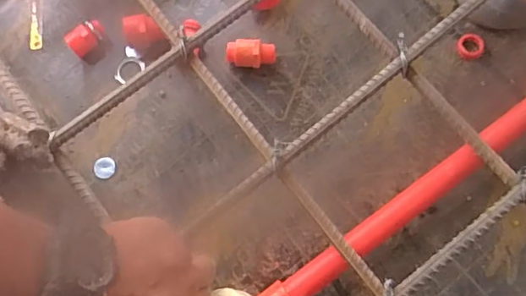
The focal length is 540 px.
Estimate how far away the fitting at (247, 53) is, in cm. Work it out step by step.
Edges: (225, 53), (276, 54)
Real size ≈ 5.2 cm
Size in pixels = √((276 − 225)² + (54 − 53)²) = 51 px
Distance from the camera = focal length × real size ÷ size in pixels = 540 × 5.2 ÷ 51 = 55.1 cm
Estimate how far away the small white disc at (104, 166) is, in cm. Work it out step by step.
Edges: (93, 168), (116, 168)
Real size ≈ 2.4 cm
Size in pixels = 116 − 93 = 23 px
Distance from the camera = focal length × real size ÷ size in pixels = 540 × 2.4 ÷ 23 = 56.3 cm
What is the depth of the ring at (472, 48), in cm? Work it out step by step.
Edges: (456, 46), (485, 46)
Real size ≈ 3.0 cm
Size in pixels = 485 − 456 = 29 px
Distance from the camera = focal length × real size ÷ size in pixels = 540 × 3.0 ÷ 29 = 55.9 cm
